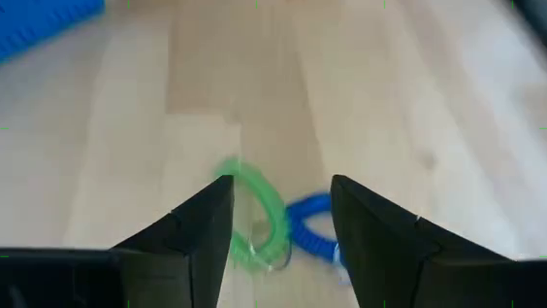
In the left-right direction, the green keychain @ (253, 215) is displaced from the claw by 0.3 inches left.
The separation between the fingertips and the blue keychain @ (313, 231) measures 2.7 inches.
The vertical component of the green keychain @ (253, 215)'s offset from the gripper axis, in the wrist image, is 1.7 inches down.
